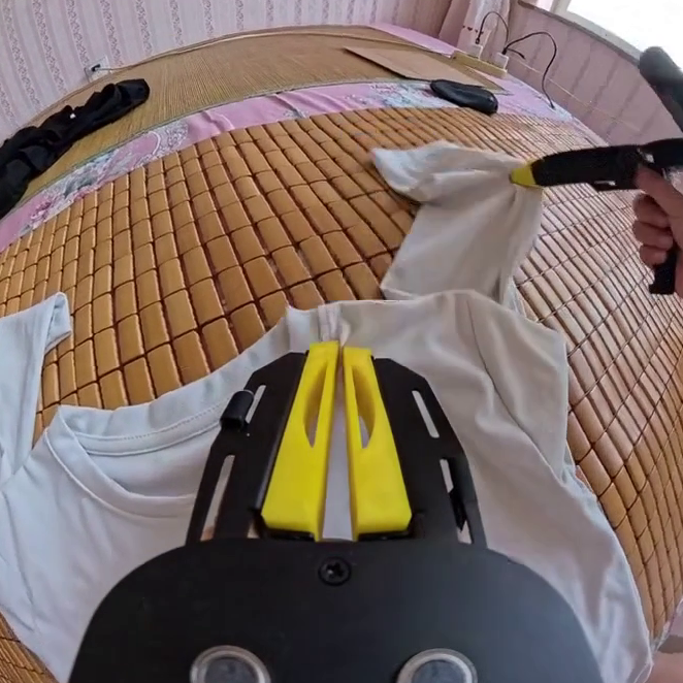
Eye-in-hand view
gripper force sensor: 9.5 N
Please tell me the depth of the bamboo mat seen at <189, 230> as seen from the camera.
263 mm
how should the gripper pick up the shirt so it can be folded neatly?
pinch it gently by the shoulder seam
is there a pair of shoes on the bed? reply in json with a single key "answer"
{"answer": "no"}
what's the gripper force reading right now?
9.5 N
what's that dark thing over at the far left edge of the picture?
a crumpled piece of black fabric
